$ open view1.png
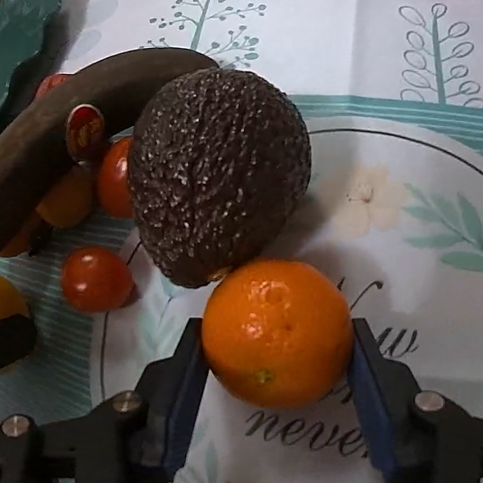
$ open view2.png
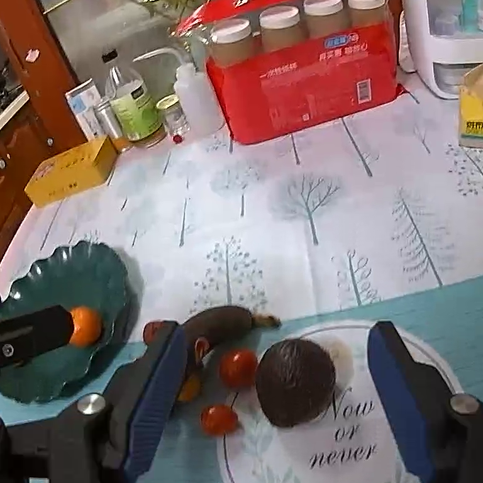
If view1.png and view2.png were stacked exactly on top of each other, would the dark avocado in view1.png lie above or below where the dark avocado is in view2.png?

above

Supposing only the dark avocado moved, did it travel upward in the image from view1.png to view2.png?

no

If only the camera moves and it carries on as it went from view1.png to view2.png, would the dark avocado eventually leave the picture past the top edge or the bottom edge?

the bottom edge

